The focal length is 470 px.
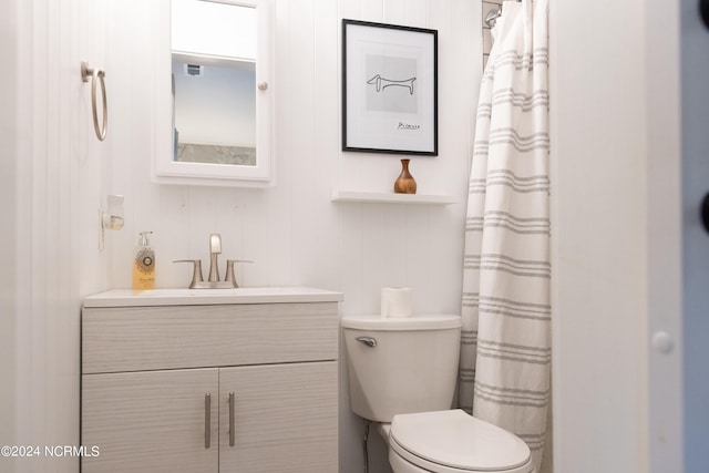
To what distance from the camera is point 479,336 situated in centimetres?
174

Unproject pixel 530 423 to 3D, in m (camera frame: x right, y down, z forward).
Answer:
(0.63, 0.67, 1.67)

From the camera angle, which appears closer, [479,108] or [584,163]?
[584,163]

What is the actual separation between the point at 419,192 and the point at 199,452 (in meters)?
1.23

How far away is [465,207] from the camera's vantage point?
200cm

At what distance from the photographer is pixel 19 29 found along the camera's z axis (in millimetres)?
809

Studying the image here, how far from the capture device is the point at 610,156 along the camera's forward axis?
0.83 ft

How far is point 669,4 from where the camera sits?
0.21 meters

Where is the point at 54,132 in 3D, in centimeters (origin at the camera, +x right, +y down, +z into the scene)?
(-65, -22, 101)

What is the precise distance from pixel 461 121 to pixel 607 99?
1.84m

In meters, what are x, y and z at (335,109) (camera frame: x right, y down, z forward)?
(-0.08, -0.51, 1.88)

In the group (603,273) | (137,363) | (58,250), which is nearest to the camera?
(603,273)

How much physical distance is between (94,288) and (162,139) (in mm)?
544

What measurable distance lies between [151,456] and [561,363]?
4.18ft

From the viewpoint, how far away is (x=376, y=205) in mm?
1913

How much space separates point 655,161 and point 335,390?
129cm

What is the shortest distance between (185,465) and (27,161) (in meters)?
0.88

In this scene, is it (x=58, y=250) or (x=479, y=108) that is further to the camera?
(x=479, y=108)

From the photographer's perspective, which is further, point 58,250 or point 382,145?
point 382,145

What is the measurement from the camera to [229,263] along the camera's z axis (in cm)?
167

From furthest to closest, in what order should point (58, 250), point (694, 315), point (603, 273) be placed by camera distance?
point (58, 250)
point (603, 273)
point (694, 315)

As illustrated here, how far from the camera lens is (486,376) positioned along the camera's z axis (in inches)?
66.5

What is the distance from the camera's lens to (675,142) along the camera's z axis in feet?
0.71
